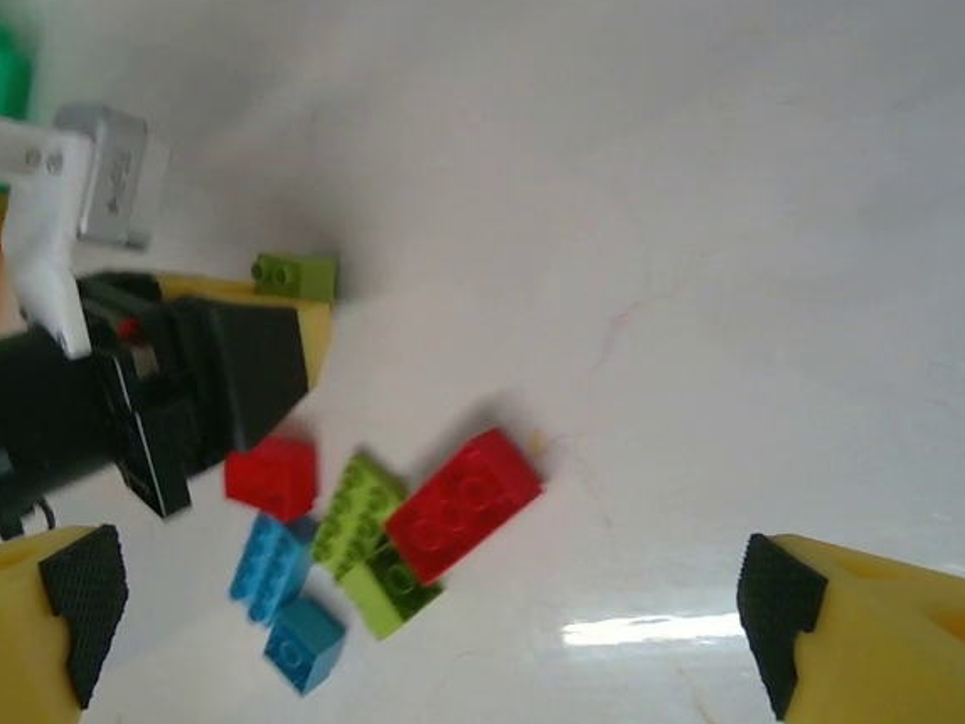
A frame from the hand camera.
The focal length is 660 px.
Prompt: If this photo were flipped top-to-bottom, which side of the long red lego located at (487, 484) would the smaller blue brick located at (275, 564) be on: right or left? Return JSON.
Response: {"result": "left"}

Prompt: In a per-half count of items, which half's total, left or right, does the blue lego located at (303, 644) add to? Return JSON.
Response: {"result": "left"}

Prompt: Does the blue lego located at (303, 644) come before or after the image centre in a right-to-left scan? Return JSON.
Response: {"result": "after"}

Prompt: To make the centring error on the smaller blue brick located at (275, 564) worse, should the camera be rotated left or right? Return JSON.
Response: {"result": "right"}

